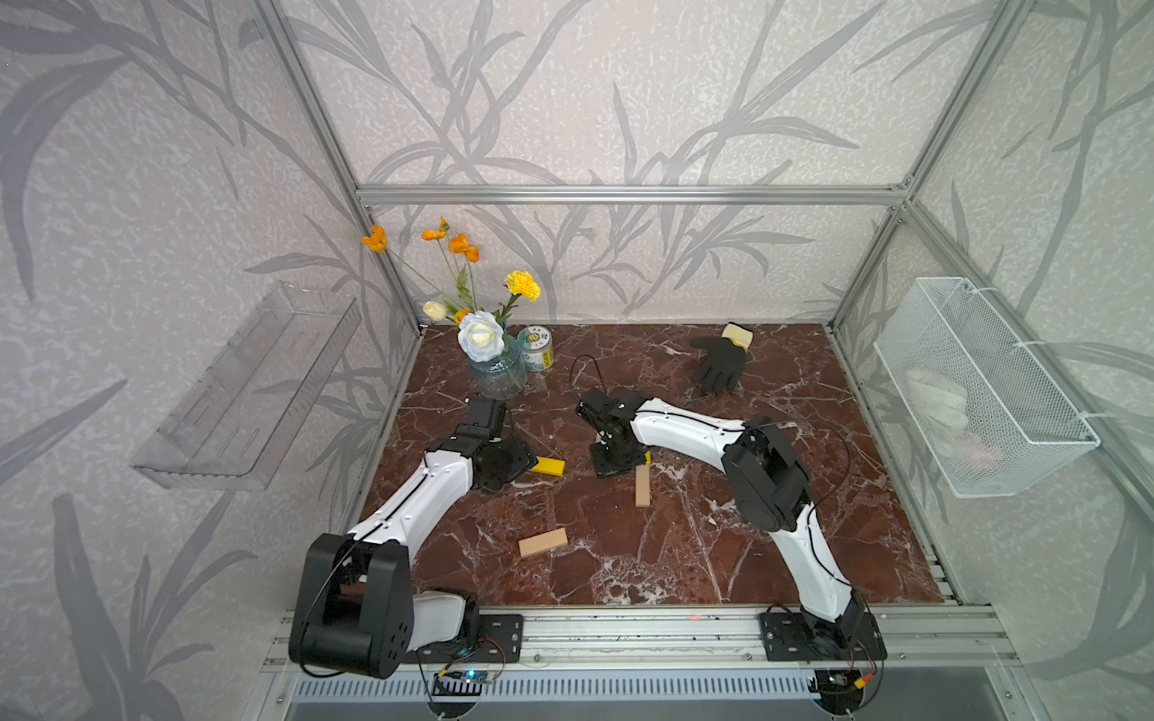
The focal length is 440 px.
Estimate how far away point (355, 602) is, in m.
0.45
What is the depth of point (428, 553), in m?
0.85
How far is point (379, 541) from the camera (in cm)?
44.5
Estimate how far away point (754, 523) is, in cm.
58.8
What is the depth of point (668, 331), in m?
1.22
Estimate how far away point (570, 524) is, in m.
0.88
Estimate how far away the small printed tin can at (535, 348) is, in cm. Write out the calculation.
Edges: (535, 324), (535, 373)
Physical size ≈ 12.3 cm
Apparent size = 373 − 324 = 49 px
Depth = focal length × physical size / apparent size = 440 × 12.3 / 49 = 110.4 cm
